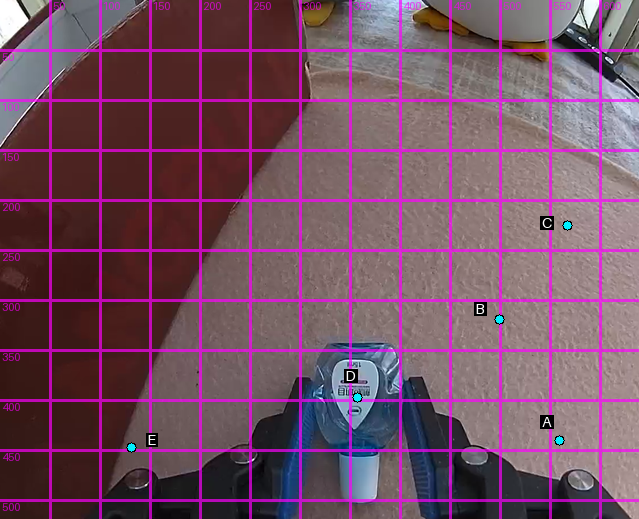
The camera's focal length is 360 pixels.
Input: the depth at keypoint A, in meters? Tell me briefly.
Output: 0.102 m from the camera.
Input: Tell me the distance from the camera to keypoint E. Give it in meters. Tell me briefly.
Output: Approximately 0.122 m.
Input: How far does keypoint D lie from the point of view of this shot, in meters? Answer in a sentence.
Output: The camera is 0.103 m from keypoint D.
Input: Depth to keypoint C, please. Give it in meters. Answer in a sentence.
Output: That's 0.138 m.
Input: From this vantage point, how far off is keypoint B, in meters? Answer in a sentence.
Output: Keypoint B sits about 0.125 m away.
